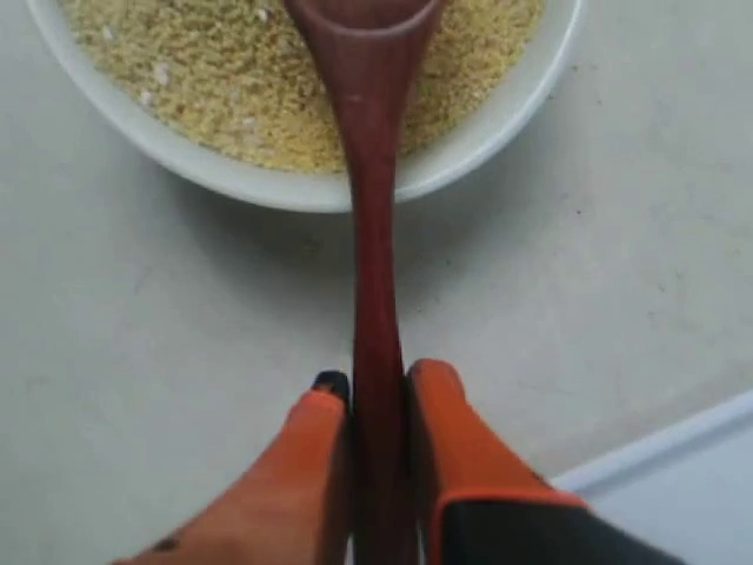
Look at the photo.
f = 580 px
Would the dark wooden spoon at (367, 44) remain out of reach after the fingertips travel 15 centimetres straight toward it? No.
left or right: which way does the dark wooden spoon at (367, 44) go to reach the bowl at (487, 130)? right
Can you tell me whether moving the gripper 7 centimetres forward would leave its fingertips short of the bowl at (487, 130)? No.
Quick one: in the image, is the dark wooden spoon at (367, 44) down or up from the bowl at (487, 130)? up
